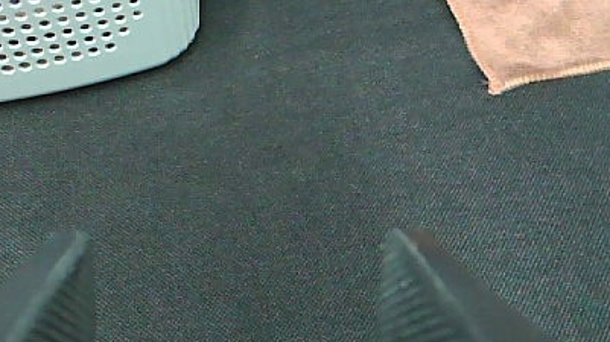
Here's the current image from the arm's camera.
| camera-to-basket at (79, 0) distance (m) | 0.41 |
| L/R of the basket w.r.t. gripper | left |
